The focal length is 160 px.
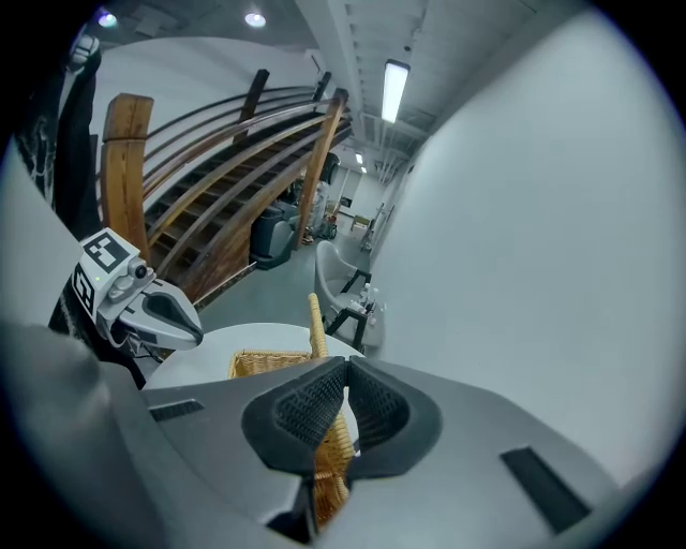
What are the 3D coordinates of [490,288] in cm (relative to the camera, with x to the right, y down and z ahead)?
(39.2, 3.1, 35.9)

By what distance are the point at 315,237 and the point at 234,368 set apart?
128.45 inches

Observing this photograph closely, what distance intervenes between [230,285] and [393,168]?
13.452ft

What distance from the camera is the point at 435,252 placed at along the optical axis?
2.468ft

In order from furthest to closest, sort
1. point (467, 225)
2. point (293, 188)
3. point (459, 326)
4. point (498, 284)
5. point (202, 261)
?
point (293, 188), point (202, 261), point (467, 225), point (459, 326), point (498, 284)

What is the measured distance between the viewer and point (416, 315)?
0.713m

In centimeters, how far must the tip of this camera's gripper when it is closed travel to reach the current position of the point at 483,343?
42.0

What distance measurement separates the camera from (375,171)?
368.1cm

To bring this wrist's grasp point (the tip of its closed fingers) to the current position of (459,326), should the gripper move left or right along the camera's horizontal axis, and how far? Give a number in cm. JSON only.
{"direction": "right", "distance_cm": 34.8}

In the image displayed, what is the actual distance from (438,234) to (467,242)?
0.284 m

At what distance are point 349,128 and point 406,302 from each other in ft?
12.114

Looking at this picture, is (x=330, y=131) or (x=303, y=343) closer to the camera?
(x=303, y=343)

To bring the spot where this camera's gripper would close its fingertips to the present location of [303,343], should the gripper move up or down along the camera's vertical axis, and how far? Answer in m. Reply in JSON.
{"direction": "down", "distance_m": 0.107}

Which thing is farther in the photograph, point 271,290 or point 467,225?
point 271,290

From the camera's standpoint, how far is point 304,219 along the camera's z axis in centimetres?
233.1

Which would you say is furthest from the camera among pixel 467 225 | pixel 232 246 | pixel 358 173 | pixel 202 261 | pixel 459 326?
pixel 358 173

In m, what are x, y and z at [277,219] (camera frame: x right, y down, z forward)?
(-0.735, -0.619, 1.597)

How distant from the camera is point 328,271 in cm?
100.5

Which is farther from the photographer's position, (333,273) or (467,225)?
(333,273)

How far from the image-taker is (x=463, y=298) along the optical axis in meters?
0.455

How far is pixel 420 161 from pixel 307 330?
2.506m

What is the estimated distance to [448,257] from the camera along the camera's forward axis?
0.625 meters

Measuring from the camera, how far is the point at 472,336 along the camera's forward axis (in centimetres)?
36.4

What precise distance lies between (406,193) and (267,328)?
7.795 feet

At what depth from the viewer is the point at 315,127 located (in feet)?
6.589

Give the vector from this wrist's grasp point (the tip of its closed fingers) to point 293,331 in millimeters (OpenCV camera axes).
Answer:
(-128, 84, 284)

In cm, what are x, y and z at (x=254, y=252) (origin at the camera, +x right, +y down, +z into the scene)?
(-105.3, -28.8, 171.4)
